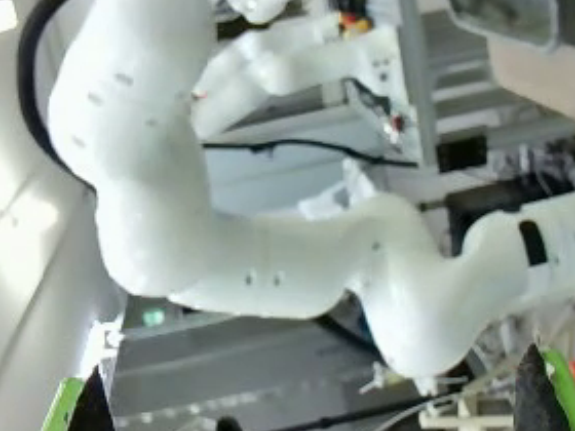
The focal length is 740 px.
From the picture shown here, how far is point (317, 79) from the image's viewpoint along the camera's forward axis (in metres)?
2.184

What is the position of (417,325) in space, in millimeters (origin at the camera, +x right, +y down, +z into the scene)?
(141, 119, 800)

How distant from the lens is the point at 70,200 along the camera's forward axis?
4933mm

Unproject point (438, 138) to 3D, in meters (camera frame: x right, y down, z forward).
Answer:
(0.469, -0.237, 2.299)

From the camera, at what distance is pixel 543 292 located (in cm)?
86.3

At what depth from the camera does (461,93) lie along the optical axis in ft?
7.939

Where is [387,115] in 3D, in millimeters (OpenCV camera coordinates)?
(307, -305, 2292)

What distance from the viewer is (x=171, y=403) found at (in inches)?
193.71

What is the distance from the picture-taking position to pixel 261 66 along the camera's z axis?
2.083m

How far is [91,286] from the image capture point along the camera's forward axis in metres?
5.089

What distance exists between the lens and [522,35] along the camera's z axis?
0.711 meters

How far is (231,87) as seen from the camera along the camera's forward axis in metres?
2.123
